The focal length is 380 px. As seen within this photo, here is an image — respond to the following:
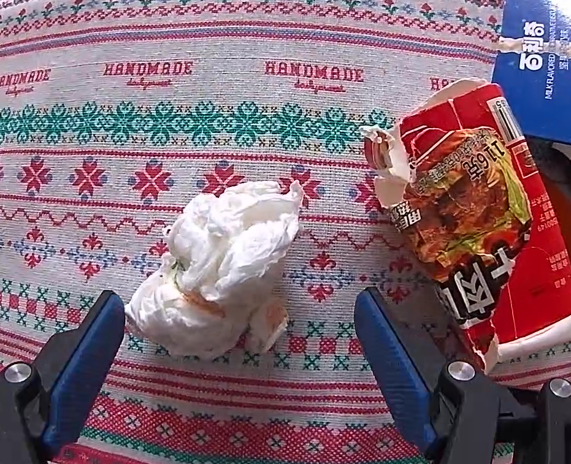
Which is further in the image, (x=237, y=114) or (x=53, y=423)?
(x=237, y=114)

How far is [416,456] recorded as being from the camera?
130 mm

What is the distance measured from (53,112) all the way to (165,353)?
4.52 inches

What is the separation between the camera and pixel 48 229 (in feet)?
0.44

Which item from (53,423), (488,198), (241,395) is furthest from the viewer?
(241,395)

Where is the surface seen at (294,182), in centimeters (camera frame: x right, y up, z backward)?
(0.3, 1.8, -13.7)

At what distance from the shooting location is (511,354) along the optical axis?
0.10m

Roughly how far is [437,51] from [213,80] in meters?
0.10

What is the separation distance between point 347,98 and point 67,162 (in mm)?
118

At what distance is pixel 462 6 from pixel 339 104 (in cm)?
8.7

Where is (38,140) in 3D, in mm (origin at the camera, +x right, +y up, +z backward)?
(-108, 39, -137)

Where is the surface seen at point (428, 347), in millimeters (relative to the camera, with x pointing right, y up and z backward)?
(37, -30, -90)

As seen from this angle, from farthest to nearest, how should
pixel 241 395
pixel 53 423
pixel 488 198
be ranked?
pixel 241 395 → pixel 488 198 → pixel 53 423

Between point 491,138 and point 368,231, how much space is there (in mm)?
58

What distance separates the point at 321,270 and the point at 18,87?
0.536ft

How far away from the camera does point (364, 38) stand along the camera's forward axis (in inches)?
5.65

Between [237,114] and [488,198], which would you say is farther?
[237,114]

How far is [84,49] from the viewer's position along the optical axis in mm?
141

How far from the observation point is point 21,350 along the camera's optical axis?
0.13m

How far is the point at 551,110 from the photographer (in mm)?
110

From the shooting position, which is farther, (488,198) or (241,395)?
(241,395)

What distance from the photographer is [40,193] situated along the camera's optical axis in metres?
0.14

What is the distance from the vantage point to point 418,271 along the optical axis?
0.14 m
